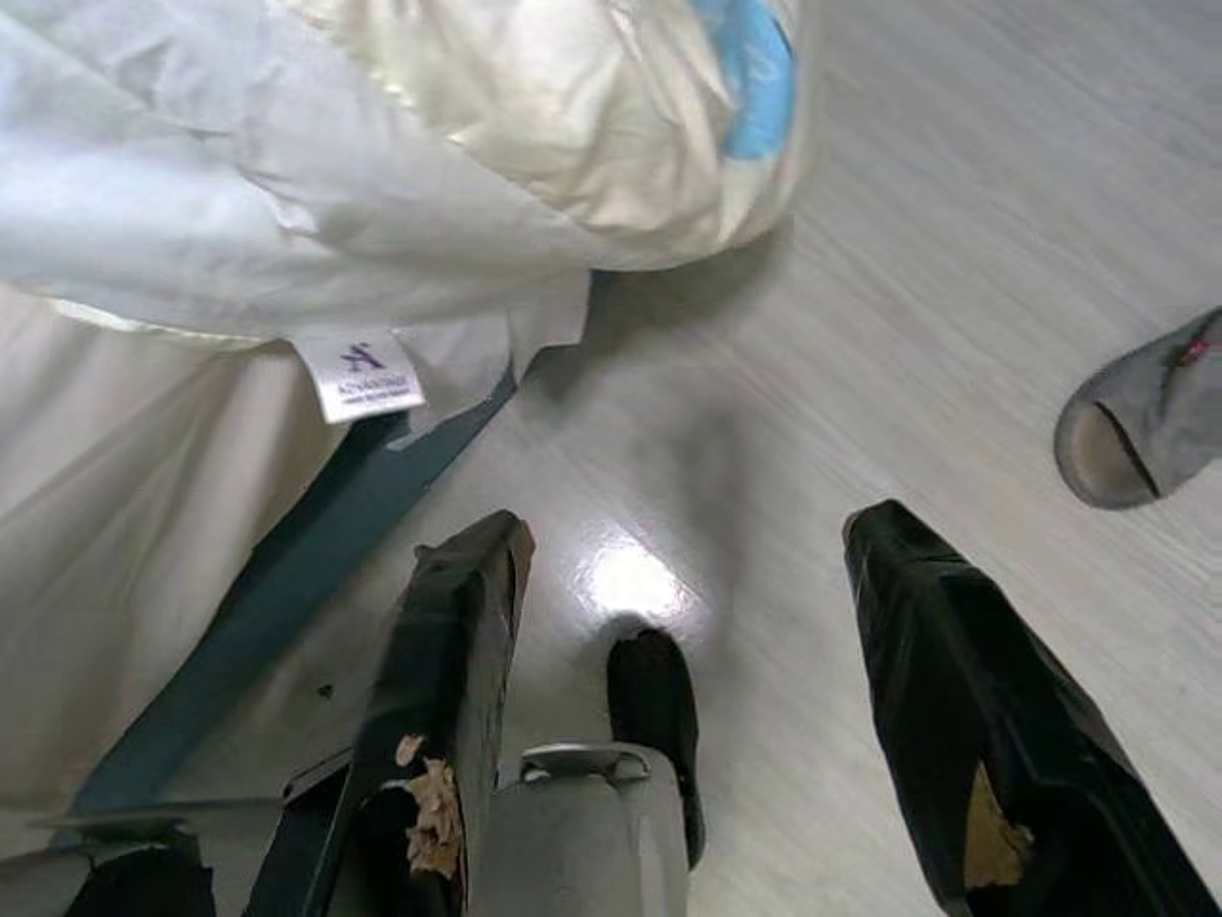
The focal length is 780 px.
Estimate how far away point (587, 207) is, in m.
0.21
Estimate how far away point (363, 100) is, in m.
0.17
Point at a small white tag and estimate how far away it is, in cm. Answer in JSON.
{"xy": [363, 371], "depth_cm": 26.5}
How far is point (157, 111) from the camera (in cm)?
17.3
